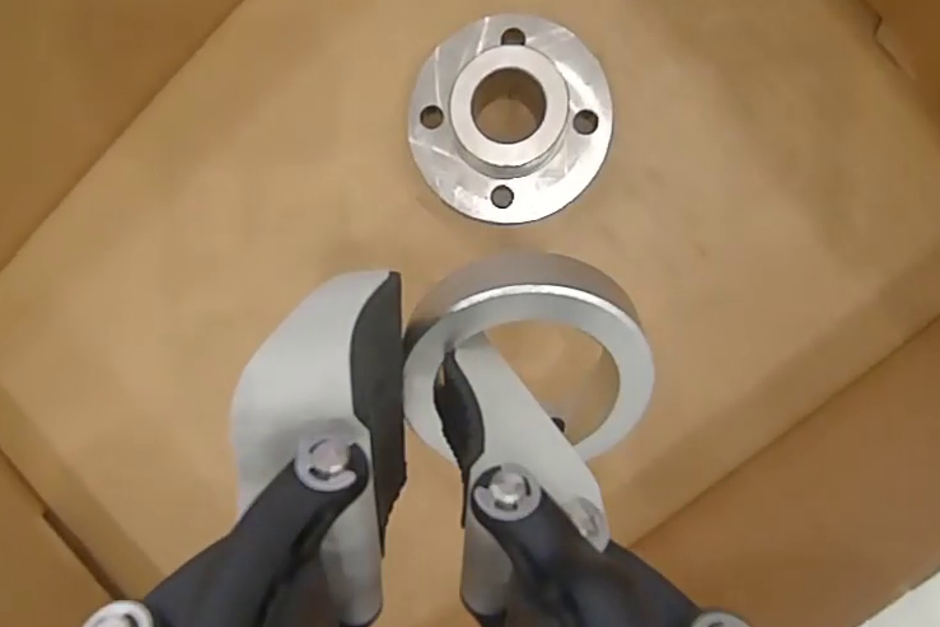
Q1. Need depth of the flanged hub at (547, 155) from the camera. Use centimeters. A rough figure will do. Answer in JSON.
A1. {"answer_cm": 16}

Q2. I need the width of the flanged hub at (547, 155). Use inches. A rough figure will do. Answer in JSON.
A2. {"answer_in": 2}

